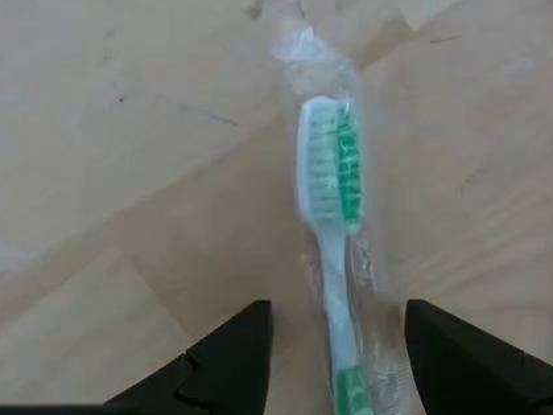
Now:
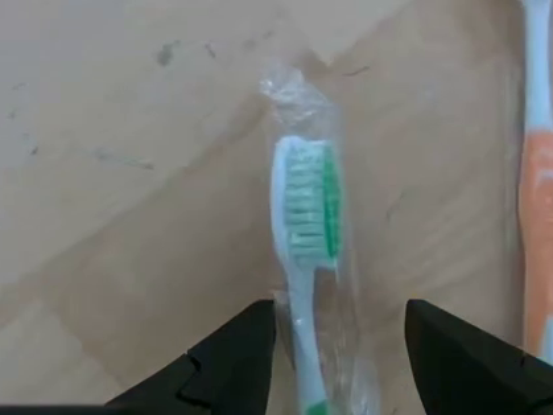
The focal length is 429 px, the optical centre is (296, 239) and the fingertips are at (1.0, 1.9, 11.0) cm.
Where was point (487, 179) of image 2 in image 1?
out of view
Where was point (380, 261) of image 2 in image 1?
[449, 232]
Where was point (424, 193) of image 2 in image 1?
[500, 168]
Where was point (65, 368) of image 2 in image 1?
[133, 315]
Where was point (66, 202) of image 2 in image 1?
[147, 151]
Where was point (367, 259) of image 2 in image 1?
[435, 229]
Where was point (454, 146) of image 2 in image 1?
[537, 121]
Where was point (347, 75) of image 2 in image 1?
[434, 42]
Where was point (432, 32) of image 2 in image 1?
[524, 4]
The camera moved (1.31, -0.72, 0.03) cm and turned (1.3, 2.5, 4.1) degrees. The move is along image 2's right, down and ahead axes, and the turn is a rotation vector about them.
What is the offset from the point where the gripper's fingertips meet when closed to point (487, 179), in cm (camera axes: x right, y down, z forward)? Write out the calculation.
In image 1: out of view, so can't triangulate
Depth ~ 11.1 cm
Right of the camera = (x - centre x) * depth / focal length = (487 - 296) * 11.1 / 429 = 4.9 cm
Down from the camera = (y - centre y) * depth / focal length = (179 - 239) * 11.1 / 429 = -1.6 cm
From the fingertips = (right, down, depth) - fingertips = (4.9, -1.6, 11.1) - (1.0, 1.9, 11.0) = (3.9, -3.5, 0.1) cm
If I closed now, would that point be between the fingertips? no
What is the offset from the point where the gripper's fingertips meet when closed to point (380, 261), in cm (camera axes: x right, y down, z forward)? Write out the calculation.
In image 1: (449, 232)
Lens distortion: small
With the camera's turn undone = (449, 232) rotated by (-1.3, -2.5, -4.1) degrees = (428, 232)
Parallax in x = 428 - 380 = 48 px
Pixels from centre = 428 - 296 = 132 px
Depth = (focal length * move right - pixels from centre * move ahead) / parallax = (429 * 1.31 - 132 * 0.03) / 48 = (561.99 - 3.96) / 48 = 558.03 / 48 = 11.6 cm
Right of the camera = (x - centre x) * depth / focal length = (380 - 296) * 11.6 / 429 = 2.3 cm
Down from the camera = (y - centre y) * depth / focal length = (261 - 239) * 11.6 / 429 = 0.6 cm
From the fingertips = (right, down, depth) - fingertips = (2.3, 0.6, 11.6) - (1.0, 1.9, 11.0) = (1.3, -1.3, 0.6) cm
If I closed now, would that point be between the fingertips? maybe
